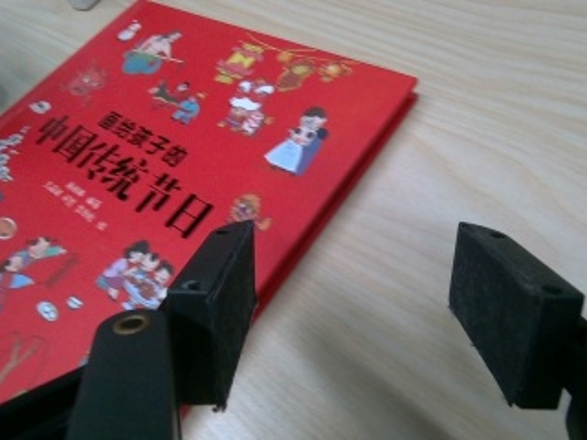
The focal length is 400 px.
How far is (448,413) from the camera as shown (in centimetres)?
10.2

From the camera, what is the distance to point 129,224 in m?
0.15

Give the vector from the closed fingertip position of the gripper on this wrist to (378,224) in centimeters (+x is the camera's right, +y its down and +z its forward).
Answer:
(1.4, -0.5, 2.2)

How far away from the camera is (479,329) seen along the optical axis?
81 mm

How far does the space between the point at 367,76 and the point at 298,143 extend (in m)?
0.04

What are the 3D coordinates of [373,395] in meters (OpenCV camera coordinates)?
(0.022, 0.048, 0.109)

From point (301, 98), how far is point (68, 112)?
11.3 cm

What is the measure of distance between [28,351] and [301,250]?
9.3cm

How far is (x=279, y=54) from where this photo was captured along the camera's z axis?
0.571 ft

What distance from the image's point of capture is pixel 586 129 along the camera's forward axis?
5.17 inches

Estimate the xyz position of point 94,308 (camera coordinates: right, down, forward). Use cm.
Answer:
(-6.4, 2.9, 13.3)

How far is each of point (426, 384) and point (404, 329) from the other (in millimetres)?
16

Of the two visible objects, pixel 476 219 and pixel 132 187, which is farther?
pixel 132 187

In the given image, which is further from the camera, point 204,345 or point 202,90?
point 202,90

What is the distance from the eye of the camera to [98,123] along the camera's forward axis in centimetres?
18.1

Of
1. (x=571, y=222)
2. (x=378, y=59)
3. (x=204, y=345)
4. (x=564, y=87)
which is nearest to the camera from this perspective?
(x=204, y=345)

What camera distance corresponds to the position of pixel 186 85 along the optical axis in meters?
0.18

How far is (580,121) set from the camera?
0.13 m

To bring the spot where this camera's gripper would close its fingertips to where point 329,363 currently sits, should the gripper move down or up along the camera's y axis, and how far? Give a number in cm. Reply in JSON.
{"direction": "down", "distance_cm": 3.5}

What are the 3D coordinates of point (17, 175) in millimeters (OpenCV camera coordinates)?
(-118, -19, 177)

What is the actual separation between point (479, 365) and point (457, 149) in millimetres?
74

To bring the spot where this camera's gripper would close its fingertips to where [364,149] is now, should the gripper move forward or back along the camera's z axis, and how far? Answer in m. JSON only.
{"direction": "forward", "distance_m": 0.026}

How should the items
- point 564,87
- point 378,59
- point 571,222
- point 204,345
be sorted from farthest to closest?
point 378,59 > point 564,87 > point 571,222 > point 204,345

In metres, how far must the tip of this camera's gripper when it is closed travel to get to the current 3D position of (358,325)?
0.03

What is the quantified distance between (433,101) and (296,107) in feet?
0.18

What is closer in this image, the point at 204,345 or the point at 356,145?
the point at 204,345

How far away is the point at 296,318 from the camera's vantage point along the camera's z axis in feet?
0.41
